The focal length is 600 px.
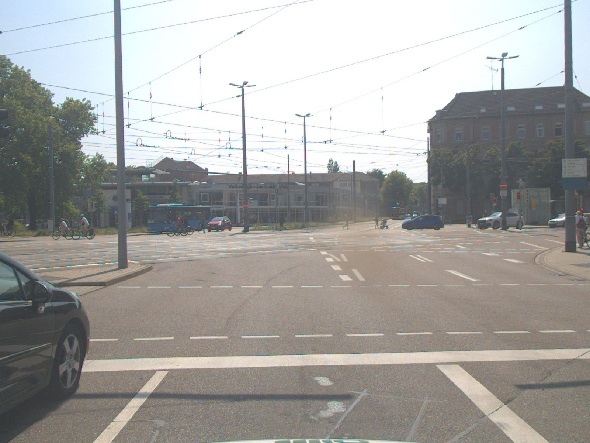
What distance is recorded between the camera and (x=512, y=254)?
2417 cm

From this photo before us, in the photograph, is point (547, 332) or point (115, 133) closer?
point (547, 332)

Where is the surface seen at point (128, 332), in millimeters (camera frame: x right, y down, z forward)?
(-2274, 1446, 8112)

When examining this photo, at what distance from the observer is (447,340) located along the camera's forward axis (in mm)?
7644

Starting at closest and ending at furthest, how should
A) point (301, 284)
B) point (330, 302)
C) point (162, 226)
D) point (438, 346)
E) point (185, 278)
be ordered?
point (438, 346), point (330, 302), point (301, 284), point (185, 278), point (162, 226)

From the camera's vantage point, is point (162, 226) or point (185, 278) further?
point (162, 226)

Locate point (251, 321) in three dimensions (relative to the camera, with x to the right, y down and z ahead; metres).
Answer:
(-0.66, 1.45, 9.01)

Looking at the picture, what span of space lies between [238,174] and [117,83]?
4166 centimetres

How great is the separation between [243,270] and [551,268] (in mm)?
9625

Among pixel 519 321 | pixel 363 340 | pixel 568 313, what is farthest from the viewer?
pixel 568 313

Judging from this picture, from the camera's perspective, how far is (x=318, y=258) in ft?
73.2

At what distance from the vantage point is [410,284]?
14.3m

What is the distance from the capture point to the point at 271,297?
464 inches

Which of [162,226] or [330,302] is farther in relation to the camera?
[162,226]

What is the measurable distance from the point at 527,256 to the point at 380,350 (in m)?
18.2

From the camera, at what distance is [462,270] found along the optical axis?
59.4 ft

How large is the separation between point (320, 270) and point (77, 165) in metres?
65.1

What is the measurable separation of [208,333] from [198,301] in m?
3.26

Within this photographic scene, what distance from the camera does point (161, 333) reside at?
8010mm

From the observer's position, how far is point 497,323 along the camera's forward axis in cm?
897

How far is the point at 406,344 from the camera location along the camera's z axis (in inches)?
293

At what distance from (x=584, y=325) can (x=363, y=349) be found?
3878 millimetres

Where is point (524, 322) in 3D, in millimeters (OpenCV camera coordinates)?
(3447, 1440, 8995)
